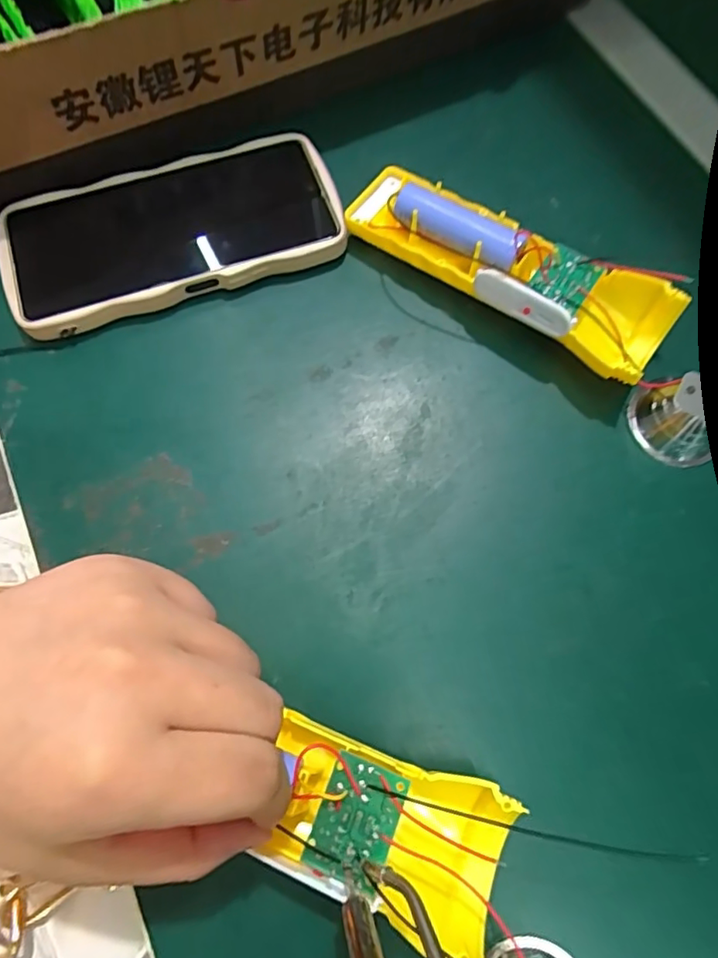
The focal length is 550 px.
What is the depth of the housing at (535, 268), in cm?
26.4
